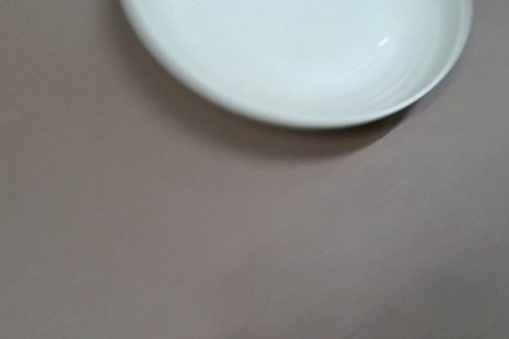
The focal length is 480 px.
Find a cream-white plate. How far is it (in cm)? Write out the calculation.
Position in the image: (295, 30)
Endpoints: (137, 32), (468, 32)
Span in the image = 468 - 137 = 331 px
Physical span ≈ 18.7 cm
Distance = focal length × physical span / span in the image = 480 × 18.7 / 331 = 27.1 cm
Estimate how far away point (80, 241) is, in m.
0.231
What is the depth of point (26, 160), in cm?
23.7
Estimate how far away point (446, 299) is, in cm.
26.0
